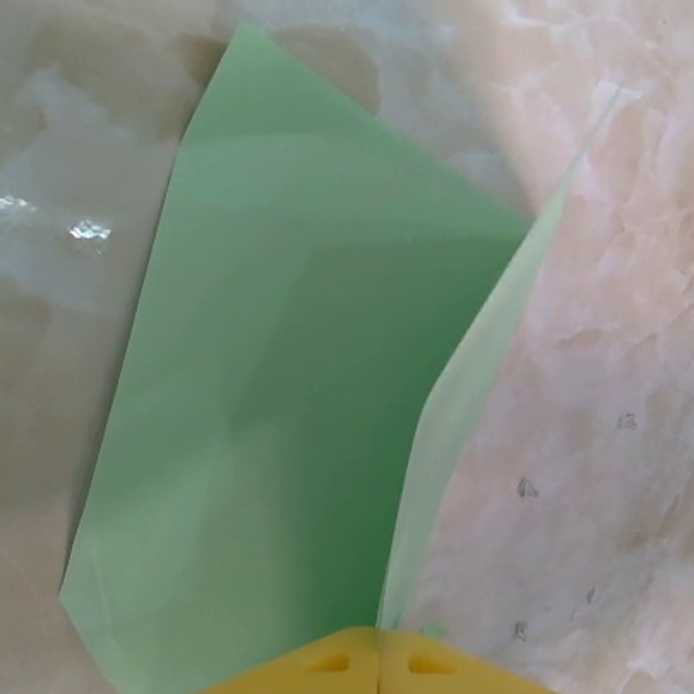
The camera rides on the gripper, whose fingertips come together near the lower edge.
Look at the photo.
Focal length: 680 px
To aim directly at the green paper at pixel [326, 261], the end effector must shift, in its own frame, up.
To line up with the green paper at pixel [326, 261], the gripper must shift left.
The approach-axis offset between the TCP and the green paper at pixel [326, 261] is 0.059 m.
